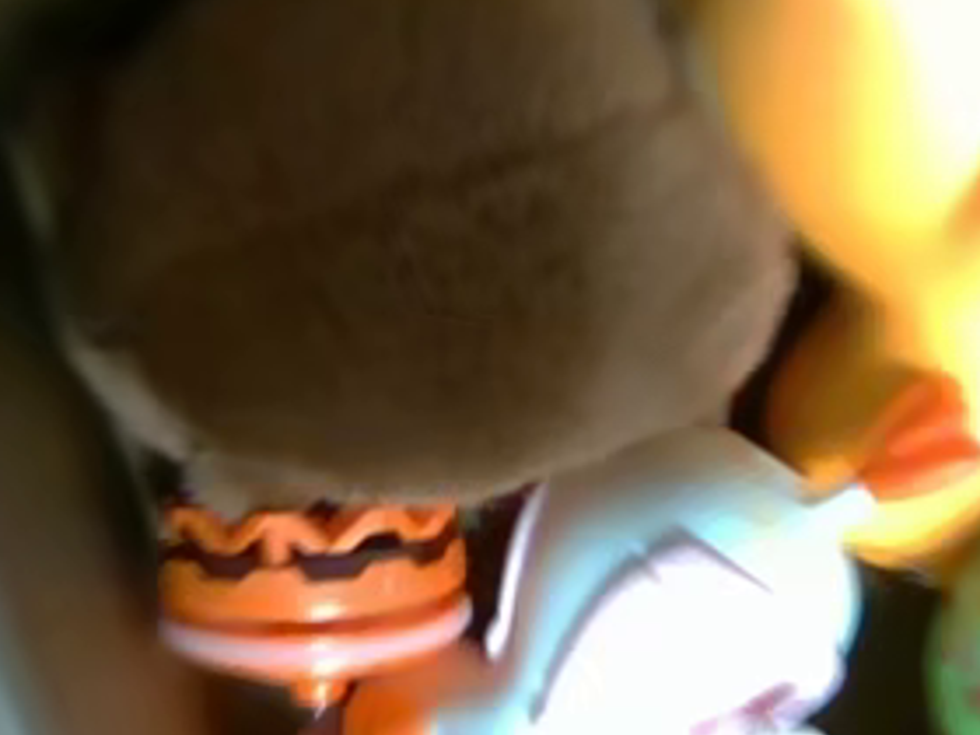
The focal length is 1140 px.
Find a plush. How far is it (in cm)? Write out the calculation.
Pixel: (432, 257)
Endpoints: (96, 388), (687, 75)
Size in the image = sqrt((687 - 96)^2 + (388 - 75)^2) = 669 px
Physical size ≈ 8.4 cm
Depth = focal length * physical size / size in the image = 1140 * 8.4 / 669 = 14.3 cm
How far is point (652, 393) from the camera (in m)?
0.151
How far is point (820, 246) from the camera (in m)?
0.158
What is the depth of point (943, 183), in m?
0.144
